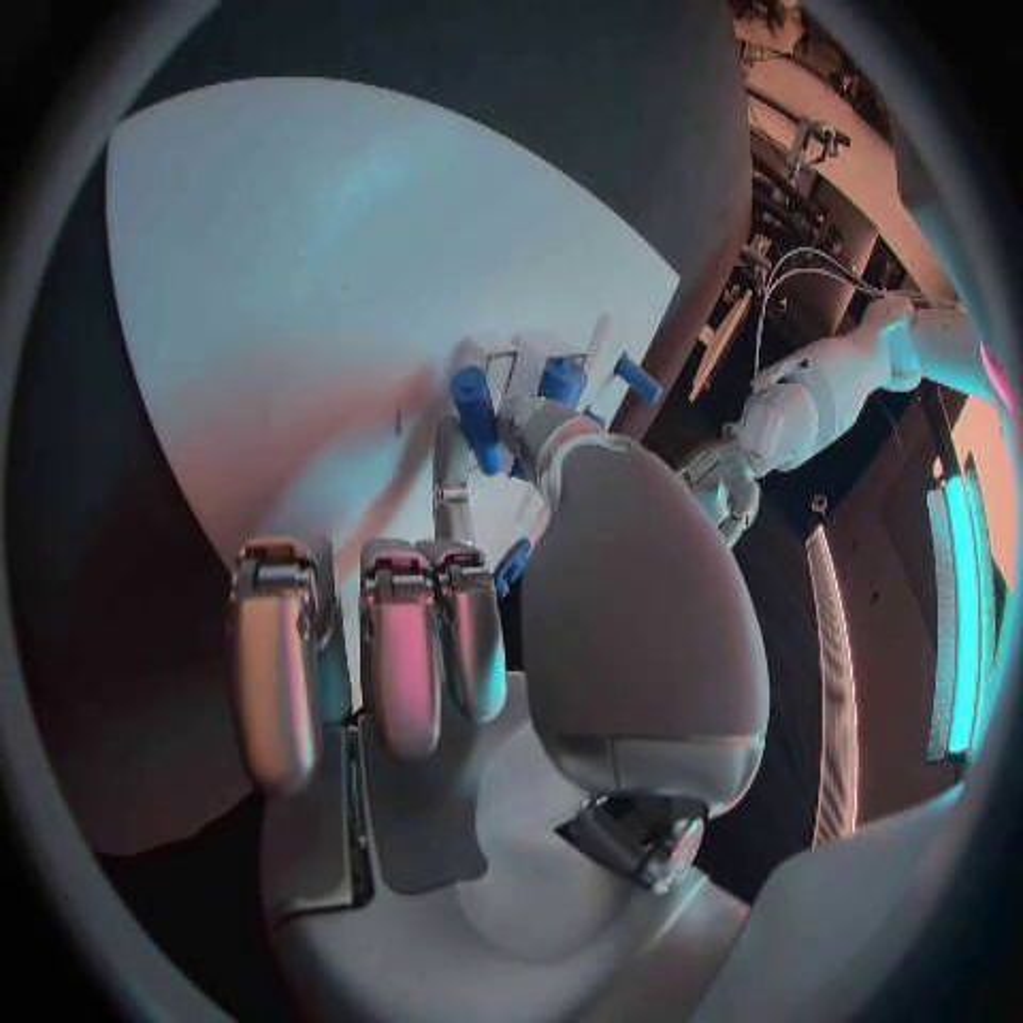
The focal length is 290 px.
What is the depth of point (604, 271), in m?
0.15
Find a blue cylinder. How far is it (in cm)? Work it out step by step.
Pixel: (634, 374)
Edges: (618, 359), (659, 400)
Span in the image = sqrt((659 - 618)**2 + (400 - 359)**2) = 58 px
True span ~ 4.5 cm
Depth = focal length * true span / span in the image = 290 * 4.5 / 58 = 22.5 cm
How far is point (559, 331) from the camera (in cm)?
15.6
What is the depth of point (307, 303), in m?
0.06
